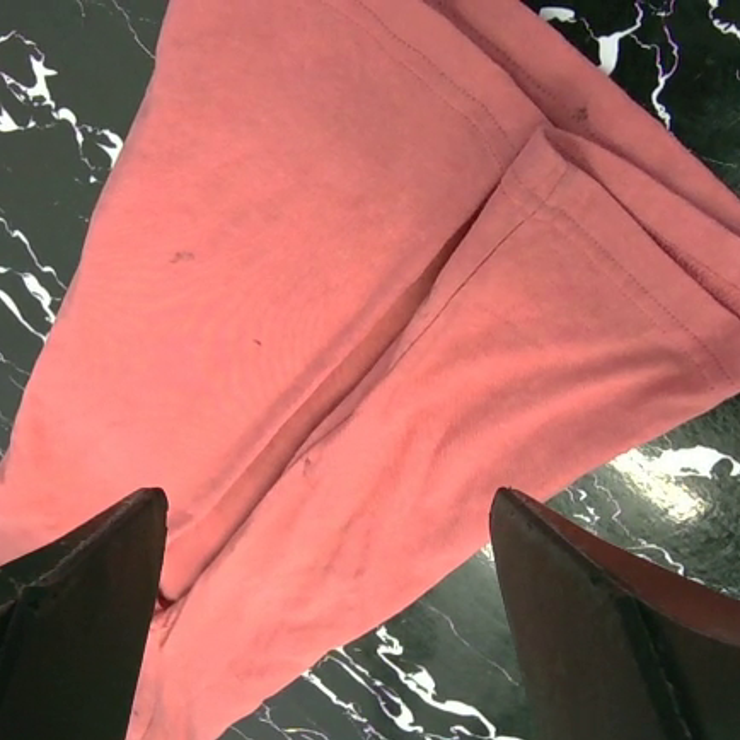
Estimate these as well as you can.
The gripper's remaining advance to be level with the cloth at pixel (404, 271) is 13.7cm.
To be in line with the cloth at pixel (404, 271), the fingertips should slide 3.1cm to the right.
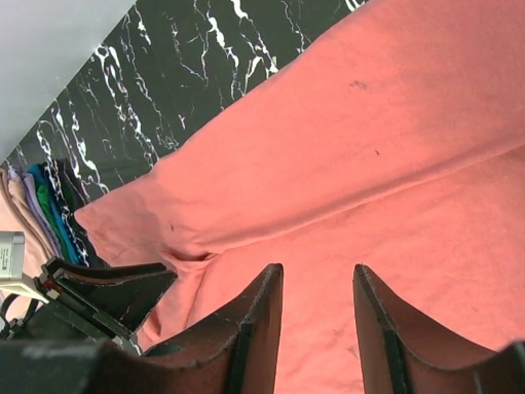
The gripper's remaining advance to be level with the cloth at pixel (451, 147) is 13.5cm.
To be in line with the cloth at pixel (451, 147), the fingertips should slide 9.2cm to the right.
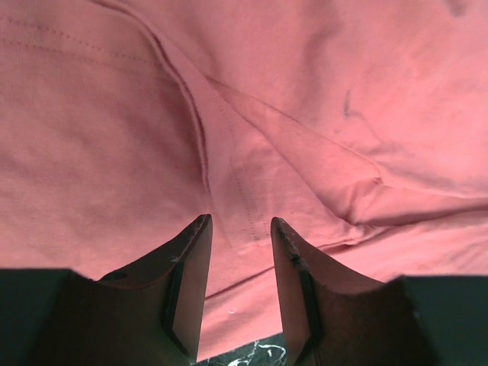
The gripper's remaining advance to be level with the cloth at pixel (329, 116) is 5.1cm.
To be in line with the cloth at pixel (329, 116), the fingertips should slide 4.8cm to the right.
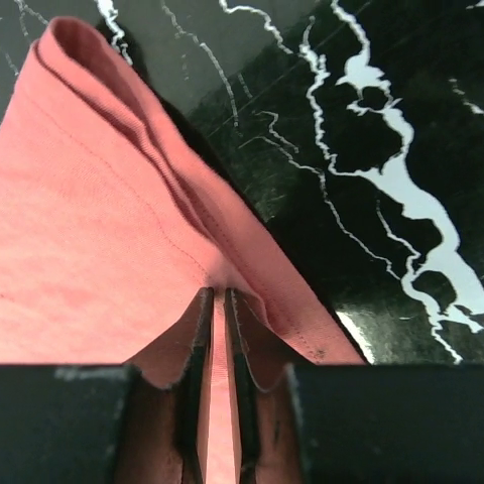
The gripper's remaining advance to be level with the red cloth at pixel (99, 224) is 3.0cm.
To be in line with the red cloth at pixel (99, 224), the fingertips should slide 4.9cm to the left.
